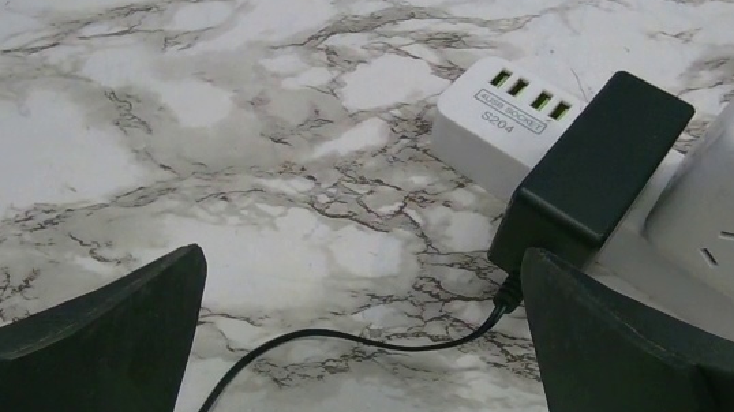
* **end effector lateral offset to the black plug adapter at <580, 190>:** Right by 6.5cm
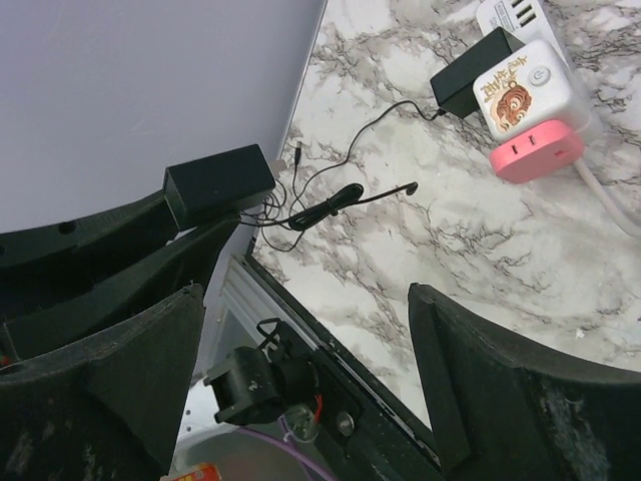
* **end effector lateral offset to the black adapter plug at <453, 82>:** Right by 11.9cm
